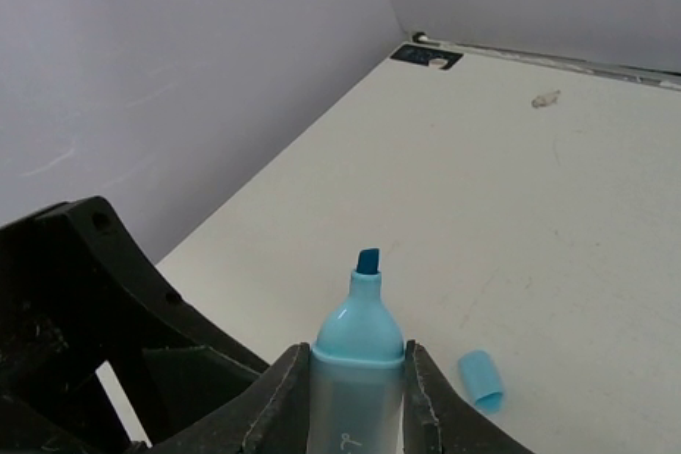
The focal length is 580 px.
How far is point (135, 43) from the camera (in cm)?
60.6
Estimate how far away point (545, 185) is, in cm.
53.0
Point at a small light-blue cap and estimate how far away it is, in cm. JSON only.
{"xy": [480, 376], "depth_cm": 41.4}
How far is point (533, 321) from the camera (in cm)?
44.7
